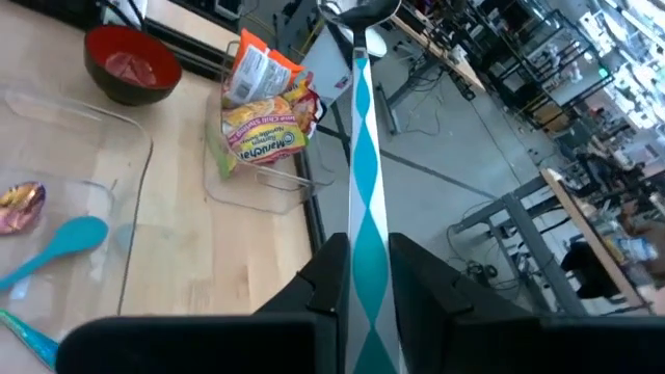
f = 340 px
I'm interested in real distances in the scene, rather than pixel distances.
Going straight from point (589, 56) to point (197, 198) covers 6.1 m.
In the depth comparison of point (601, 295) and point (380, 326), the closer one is point (380, 326).
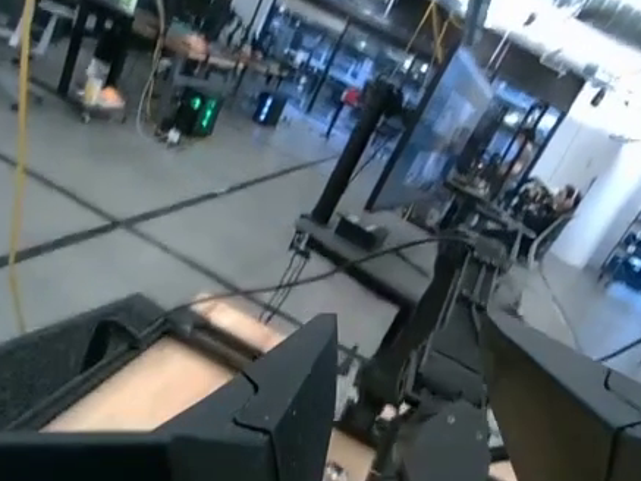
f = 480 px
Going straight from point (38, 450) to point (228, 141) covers 5.6 m.
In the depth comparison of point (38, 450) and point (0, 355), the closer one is point (38, 450).
